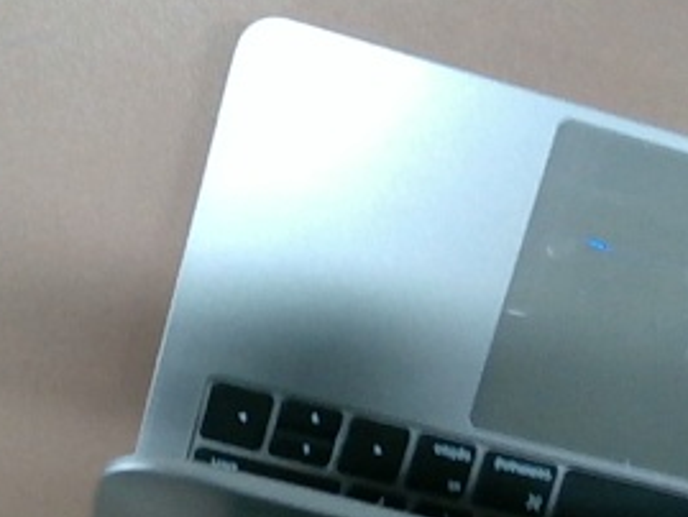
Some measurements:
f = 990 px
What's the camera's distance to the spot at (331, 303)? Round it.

26 cm.

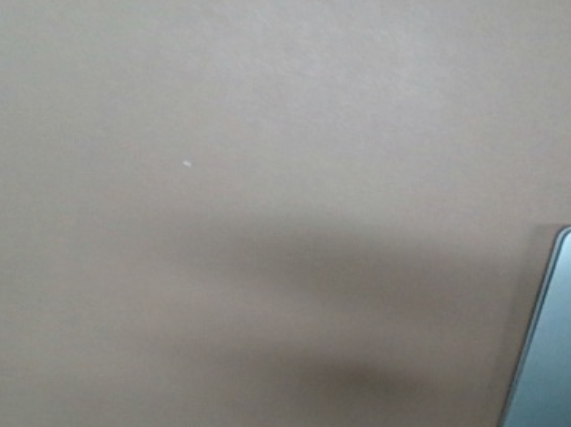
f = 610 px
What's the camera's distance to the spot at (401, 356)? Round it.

37 cm.

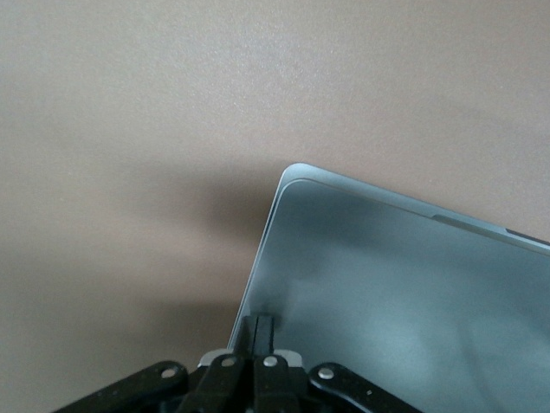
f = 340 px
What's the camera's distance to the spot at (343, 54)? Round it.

17 cm.

